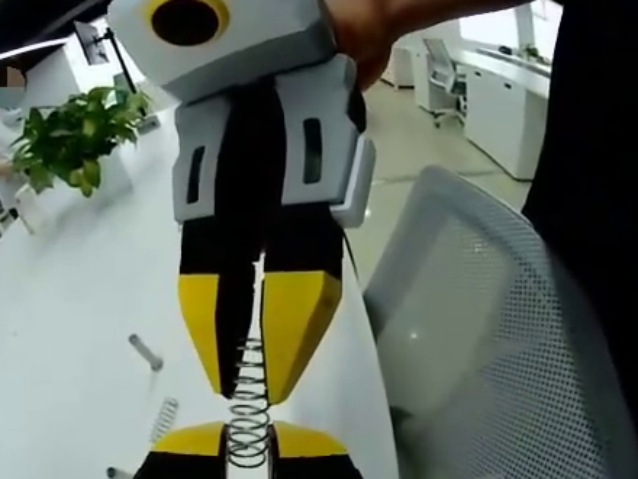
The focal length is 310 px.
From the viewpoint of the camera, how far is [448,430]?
234 millimetres

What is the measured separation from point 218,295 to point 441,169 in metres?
0.227

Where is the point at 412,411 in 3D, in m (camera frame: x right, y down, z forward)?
(0.105, 0.169, 0.270)

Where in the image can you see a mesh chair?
(493, 357)

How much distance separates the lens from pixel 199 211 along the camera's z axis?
0.372 feet

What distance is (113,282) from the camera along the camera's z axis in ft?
1.356

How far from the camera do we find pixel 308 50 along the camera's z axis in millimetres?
100

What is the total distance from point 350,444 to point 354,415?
2.8cm

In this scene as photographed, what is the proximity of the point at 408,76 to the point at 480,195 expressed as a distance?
4.735 meters

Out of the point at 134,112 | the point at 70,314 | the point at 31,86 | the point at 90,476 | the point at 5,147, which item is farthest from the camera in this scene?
the point at 31,86

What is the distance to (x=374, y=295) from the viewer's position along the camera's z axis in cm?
34.7

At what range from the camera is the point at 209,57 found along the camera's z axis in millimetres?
98

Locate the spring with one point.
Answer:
(250, 408)

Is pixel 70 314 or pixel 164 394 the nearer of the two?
pixel 164 394

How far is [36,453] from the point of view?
17.8 centimetres

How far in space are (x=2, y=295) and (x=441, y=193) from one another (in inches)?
34.71

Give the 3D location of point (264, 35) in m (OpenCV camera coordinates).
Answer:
(-0.015, -0.074, 0.091)

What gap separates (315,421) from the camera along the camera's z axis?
0.788 feet

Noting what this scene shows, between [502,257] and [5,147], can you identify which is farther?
[5,147]
